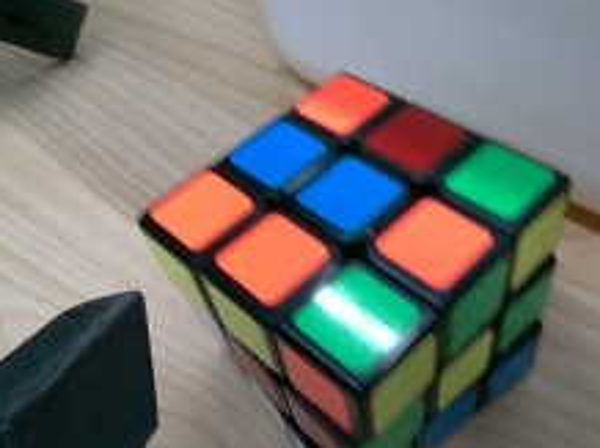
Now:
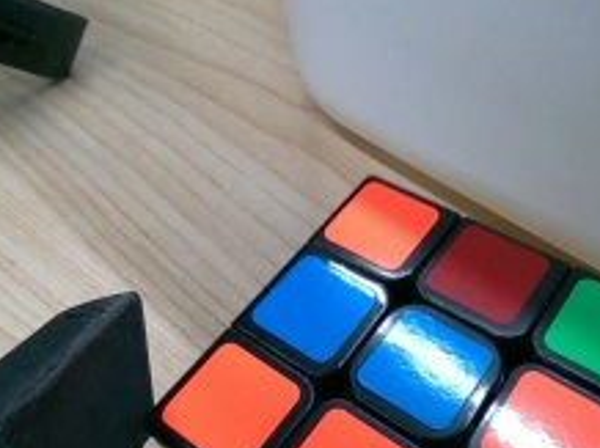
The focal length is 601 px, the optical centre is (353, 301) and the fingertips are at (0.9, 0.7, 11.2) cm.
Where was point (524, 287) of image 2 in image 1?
[441, 148]
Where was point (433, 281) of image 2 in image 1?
[371, 141]
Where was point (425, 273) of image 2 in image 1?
[366, 136]
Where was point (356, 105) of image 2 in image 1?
[317, 55]
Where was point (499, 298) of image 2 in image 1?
[420, 154]
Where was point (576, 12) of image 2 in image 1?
out of view
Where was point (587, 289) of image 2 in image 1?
[492, 153]
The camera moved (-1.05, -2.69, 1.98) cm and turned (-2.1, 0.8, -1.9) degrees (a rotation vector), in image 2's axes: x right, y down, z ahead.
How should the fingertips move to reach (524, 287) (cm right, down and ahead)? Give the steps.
Same point in image 1: (441, 148)
Lens distortion: small
Corrected for the turn = (441, 148) rotated by (2.1, -0.8, 1.9) degrees = (439, 128)
Disparity in y = 128 - 287 = -159 px
Pixels from centre = 128 - 301 = -173 px
Depth = (focal length * move down - pixels from centre * move ahead) / disparity = (601 * (-2.69) - (-173) * 1.98) / (-159) = (-1616.69 - (-342.54)) / (-159) = -1274.15 / (-159) = 8.0 cm
Right of the camera = (x - centre x) * depth / focal length = (524 - 353) * 8.0 / 601 = 2.3 cm
Down from the camera = (y - centre y) * depth / focal length = (287 - 301) * 8.0 / 601 = -0.2 cm
Offset = (right, down, depth) - fingertips = (2.3, -0.2, 8.0) - (0.9, 0.7, 11.2) = (1.4, -0.9, -3.2) cm
Would closing now pinch that exact spot? no
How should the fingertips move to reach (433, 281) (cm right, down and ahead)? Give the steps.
Same point in image 1: (371, 141)
Lens distortion: small
Corrected for the turn = (371, 141) rotated by (2.1, -0.8, 1.9) degrees = (368, 118)
Disparity in y = 118 - 281 = -163 px
Pixels from centre = 118 - 301 = -183 px
Depth = (focal length * move down - pixels from centre * move ahead) / disparity = (601 * (-2.69) - (-183) * 1.98) / (-163) = (-1616.69 - (-362.34)) / (-163) = -1254.35 / (-163) = 7.7 cm
Right of the camera = (x - centre x) * depth / focal length = (433 - 353) * 7.7 / 601 = 1.0 cm
Down from the camera = (y - centre y) * depth / focal length = (281 - 301) * 7.7 / 601 = -0.3 cm
Offset = (right, down, depth) - fingertips = (1.0, -0.3, 7.7) - (0.9, 0.7, 11.2) = (0.1, -1.0, -3.5) cm
Would closing now pinch that exact spot? no
